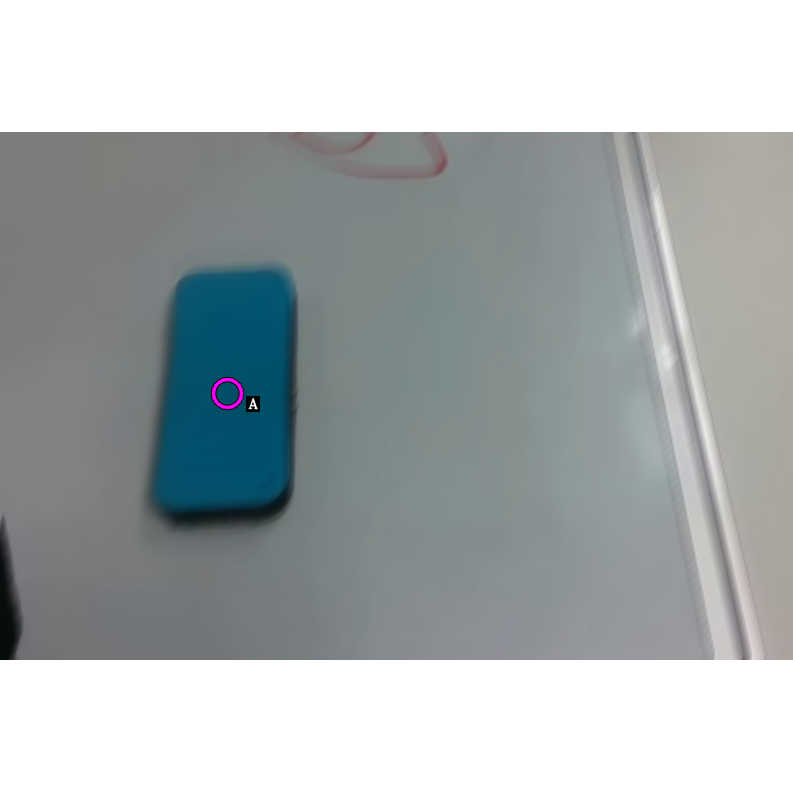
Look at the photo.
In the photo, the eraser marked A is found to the left of the gripper.
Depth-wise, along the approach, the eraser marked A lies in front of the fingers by 30.7 cm.
